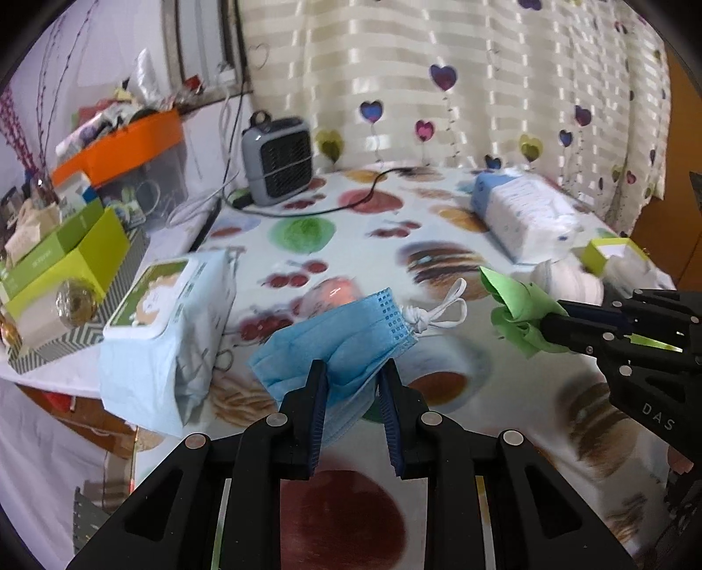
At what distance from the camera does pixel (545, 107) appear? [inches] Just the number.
15.3
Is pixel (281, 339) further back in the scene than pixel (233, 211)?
No.
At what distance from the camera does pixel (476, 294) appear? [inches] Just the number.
9.3
